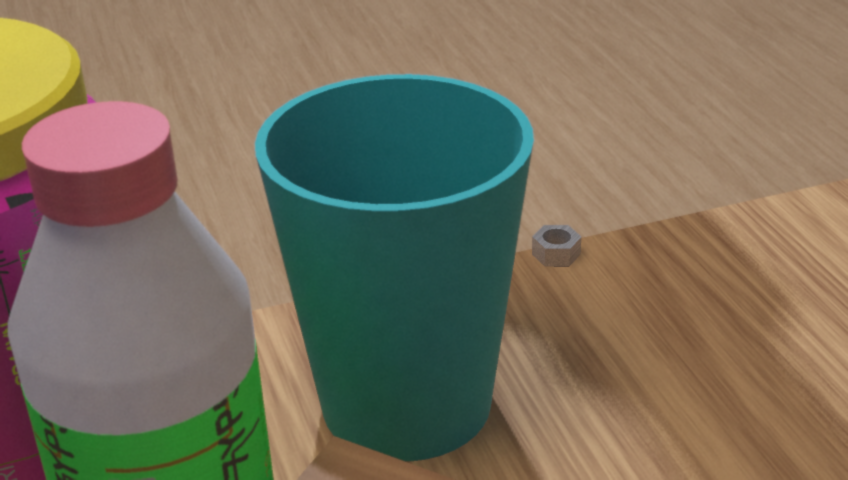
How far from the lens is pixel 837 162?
6.023 feet

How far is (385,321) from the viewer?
34.5cm

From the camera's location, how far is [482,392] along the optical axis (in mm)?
381

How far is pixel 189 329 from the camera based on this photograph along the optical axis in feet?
0.872

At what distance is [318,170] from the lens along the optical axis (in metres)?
0.383

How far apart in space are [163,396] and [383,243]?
0.082m

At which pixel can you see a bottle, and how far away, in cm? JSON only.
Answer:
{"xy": [131, 313], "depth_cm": 26.0}

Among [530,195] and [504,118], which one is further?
[530,195]

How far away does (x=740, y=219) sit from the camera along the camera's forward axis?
49.1 centimetres

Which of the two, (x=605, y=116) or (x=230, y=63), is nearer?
(x=605, y=116)

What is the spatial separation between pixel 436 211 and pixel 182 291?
80 millimetres

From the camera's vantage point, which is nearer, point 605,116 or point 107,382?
point 107,382

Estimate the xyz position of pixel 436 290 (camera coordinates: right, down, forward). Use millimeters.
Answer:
(3, 14, 339)

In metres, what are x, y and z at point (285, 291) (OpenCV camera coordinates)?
(-0.178, 0.066, 1.604)

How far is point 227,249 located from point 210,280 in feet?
4.703

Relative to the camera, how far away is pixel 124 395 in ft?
0.864

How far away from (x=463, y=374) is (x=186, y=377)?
118 mm

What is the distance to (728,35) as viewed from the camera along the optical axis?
7.256 feet
